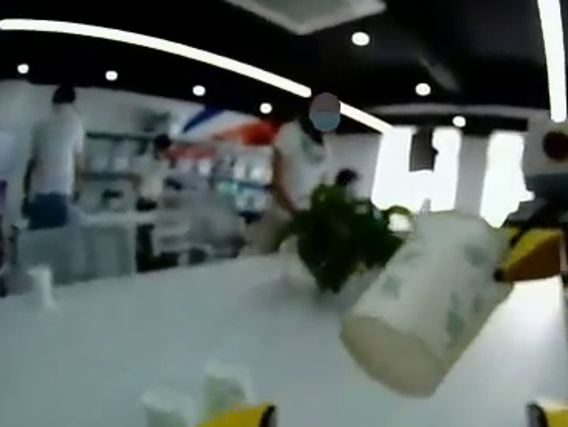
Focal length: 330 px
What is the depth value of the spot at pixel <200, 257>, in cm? 241.2 centimetres
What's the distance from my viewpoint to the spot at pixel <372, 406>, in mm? 384 millimetres
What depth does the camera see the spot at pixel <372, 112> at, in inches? 206.1 inches
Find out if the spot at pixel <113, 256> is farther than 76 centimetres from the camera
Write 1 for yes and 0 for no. 1
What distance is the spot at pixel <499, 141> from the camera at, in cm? 448.4 centimetres
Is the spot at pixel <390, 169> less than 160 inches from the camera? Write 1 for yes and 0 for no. 0
